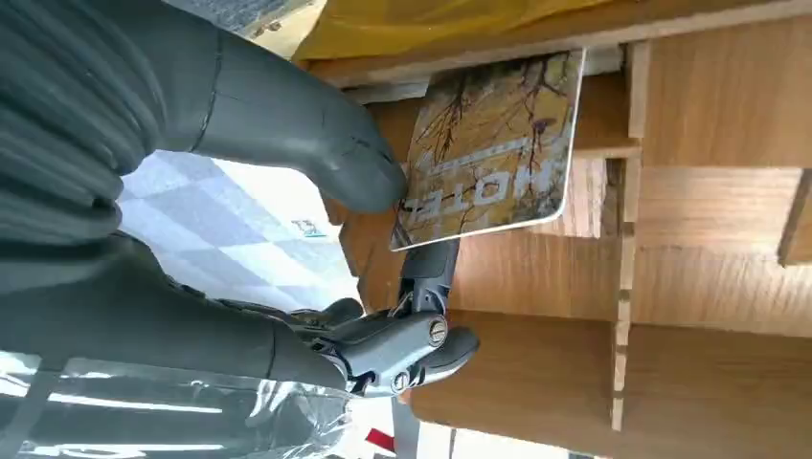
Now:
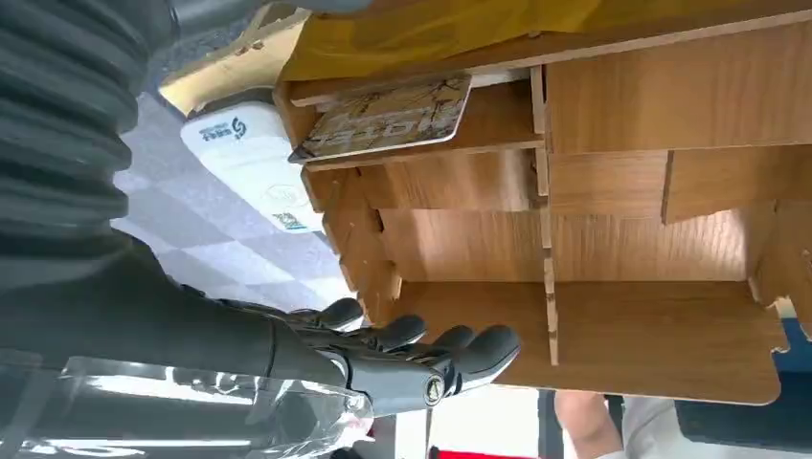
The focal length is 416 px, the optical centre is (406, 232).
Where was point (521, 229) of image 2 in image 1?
[580, 257]
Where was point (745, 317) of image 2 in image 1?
out of view
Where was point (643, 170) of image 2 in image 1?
[763, 193]
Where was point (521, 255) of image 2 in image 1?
[576, 288]
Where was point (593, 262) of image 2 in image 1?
[668, 303]
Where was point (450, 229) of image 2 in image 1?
[491, 252]
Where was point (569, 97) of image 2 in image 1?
[673, 88]
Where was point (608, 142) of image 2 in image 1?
[723, 153]
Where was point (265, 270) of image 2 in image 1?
[295, 272]
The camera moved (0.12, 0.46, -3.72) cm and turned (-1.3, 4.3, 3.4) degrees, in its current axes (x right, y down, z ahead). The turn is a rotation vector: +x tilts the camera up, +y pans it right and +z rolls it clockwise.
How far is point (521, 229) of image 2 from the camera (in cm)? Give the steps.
Match in image 1: (580, 257)
Lens distortion: small
Corrected for the turn = (580, 257) rotated by (1.3, -4.3, -3.4) degrees = (545, 238)
Shift in x = 545 - 521 = 24 px
Pixels from centre = 545 - 406 = 139 px
Depth = (focal length × move right - pixels from centre × move ahead) / shift = (416 × 0.12 - 139 × (-3.72)) / 24 = (49.92 - (-517.08)) / 24 = 567 / 24 = 23.6 cm
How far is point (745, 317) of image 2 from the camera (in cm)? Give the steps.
Match in image 1: out of view, so can't triangulate
Depth by eye ≈ 20.9 cm
